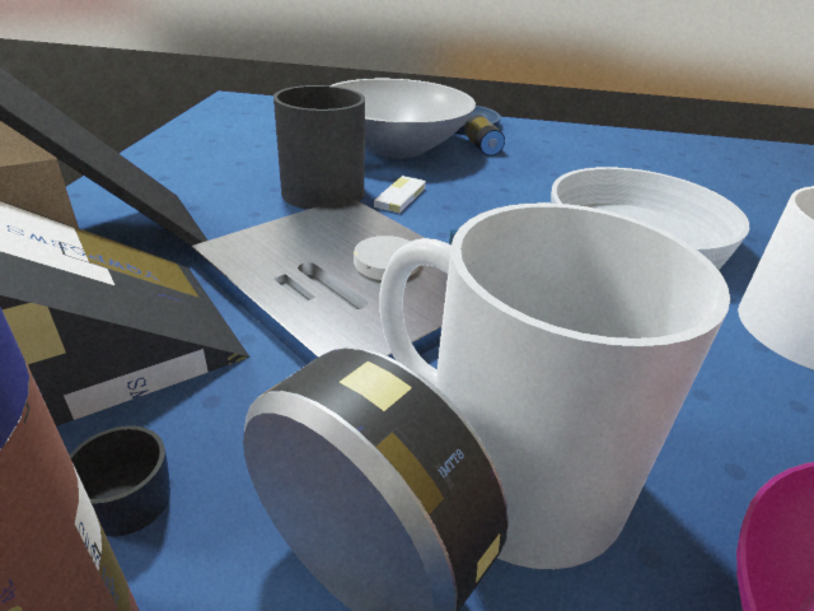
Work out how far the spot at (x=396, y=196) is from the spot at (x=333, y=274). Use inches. 5.2 inches
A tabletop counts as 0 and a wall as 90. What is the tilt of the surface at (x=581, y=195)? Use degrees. 76 degrees
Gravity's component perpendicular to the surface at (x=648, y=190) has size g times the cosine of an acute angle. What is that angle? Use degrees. 77 degrees
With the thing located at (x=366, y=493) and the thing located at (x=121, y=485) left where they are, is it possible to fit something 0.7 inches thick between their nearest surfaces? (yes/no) yes
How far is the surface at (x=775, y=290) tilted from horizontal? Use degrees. 89 degrees
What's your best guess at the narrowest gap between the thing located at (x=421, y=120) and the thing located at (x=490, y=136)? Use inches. 0.8 inches
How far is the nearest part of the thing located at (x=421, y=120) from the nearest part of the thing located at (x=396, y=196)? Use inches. 1.3 inches
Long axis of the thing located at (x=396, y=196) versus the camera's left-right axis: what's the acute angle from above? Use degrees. 67 degrees
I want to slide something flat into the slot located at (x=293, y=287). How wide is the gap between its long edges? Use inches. 0.3 inches
